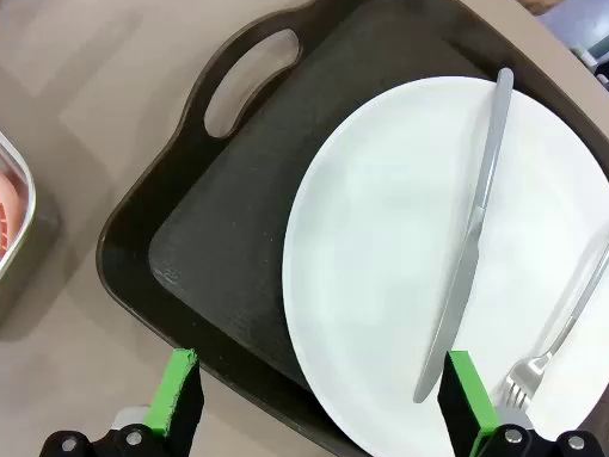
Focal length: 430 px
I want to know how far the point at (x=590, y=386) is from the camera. It's roughly 24.7 centimeters from the lens.
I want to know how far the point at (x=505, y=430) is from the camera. It's roughly 8.7 centimeters from the lens.
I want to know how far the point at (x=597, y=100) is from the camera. It's roughly 29.6 centimeters from the lens.
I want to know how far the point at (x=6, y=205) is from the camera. It's roughly 18.2 centimeters from the lens.
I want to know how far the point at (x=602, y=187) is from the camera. It's roughly 26.8 centimeters from the lens.
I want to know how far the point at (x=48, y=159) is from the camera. It's roughly 23.6 centimeters from the lens.
